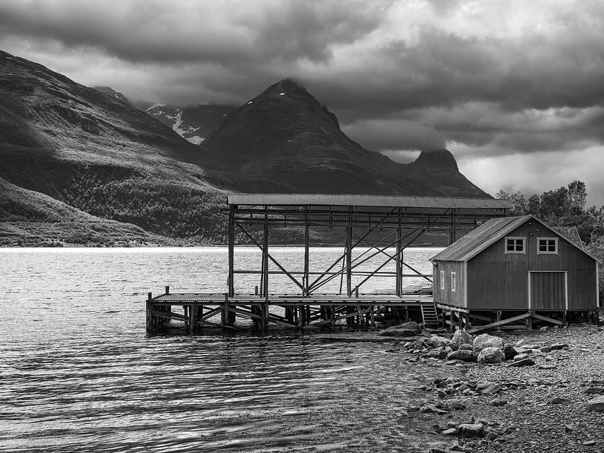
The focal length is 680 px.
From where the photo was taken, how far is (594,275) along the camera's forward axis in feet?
130

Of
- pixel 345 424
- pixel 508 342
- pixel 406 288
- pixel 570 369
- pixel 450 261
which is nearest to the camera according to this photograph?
pixel 345 424

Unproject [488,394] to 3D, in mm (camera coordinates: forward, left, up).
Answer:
(23162, -6369, -5758)

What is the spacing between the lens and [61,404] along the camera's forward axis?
25389 mm

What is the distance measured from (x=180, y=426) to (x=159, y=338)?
21677 millimetres

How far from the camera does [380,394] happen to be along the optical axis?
25363mm

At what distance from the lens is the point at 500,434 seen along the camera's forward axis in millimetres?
18386

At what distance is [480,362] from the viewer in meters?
29.5

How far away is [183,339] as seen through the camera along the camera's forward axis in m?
42.5

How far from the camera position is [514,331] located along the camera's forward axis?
3849cm

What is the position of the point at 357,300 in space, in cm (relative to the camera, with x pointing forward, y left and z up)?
(4643, -376, -502)

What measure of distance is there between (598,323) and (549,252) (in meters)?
4.80

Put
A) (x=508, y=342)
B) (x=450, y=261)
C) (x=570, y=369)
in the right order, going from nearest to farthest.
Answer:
(x=570, y=369), (x=508, y=342), (x=450, y=261)

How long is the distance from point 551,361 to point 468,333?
848 centimetres

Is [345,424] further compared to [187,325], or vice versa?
[187,325]

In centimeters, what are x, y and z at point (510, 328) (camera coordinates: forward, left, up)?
(3909, -1206, -590)

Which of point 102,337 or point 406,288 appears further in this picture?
point 406,288

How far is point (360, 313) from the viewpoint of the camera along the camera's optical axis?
45768mm

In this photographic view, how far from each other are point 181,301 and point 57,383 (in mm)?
16930

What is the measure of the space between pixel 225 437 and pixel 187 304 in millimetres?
25710

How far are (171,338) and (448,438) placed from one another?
26998mm

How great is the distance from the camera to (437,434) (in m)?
19.3

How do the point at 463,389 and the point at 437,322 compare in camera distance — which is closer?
the point at 463,389
